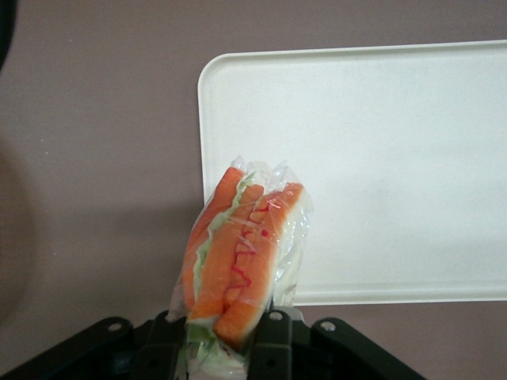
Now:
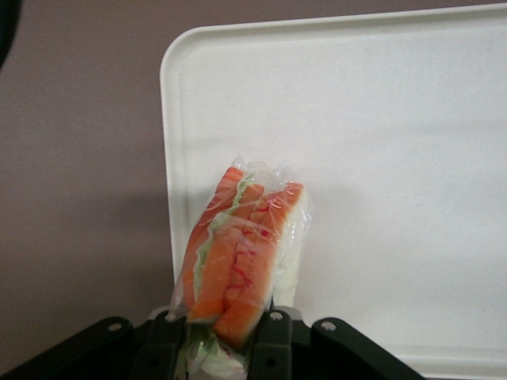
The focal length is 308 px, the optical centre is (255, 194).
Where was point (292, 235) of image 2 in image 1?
moved
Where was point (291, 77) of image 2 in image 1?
[292, 90]
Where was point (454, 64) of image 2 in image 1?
[403, 82]
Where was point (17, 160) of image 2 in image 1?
[78, 151]
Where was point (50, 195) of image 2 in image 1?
[104, 178]
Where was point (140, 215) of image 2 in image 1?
[178, 192]
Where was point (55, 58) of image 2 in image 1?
[113, 72]
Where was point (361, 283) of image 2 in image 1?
[343, 238]
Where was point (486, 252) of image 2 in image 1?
[428, 213]
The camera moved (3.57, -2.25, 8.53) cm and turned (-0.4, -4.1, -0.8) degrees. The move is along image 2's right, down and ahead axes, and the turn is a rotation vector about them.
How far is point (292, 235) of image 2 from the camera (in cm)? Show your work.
Same point in image 1: it moved, so can't triangulate
Estimated depth ~ 14.7 cm
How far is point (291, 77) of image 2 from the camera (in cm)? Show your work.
Same point in image 1: (292, 90)
Lens distortion: small
With the camera's turn undone = (292, 90) rotated by (0.4, 4.1, 0.8) degrees = (316, 87)
Parallax in x = 316 - 291 = 25 px
Pixels from centre = 316 - 255 = 61 px
Depth = (focal length * move right - pixels from centre * move ahead) / parallax = (308 * 3.57 - 61 * 8.53) / 25 = (1099.56 - 520.33) / 25 = 579.23 / 25 = 23.2 cm
